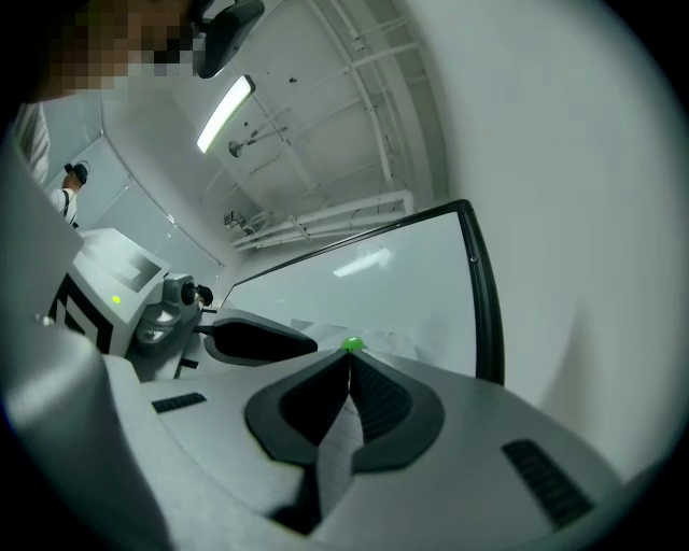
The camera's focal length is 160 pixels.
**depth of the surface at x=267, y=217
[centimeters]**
Approximately 253.7 centimeters

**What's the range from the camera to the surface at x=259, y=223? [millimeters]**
Approximately 2618 millimeters

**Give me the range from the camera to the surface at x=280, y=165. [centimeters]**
Approximately 212.2 centimeters

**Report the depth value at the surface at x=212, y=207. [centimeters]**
Approximately 253.7 centimeters

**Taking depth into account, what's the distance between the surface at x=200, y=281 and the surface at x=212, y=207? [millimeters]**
Approximately 1467 millimeters

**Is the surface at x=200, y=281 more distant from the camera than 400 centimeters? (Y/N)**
N

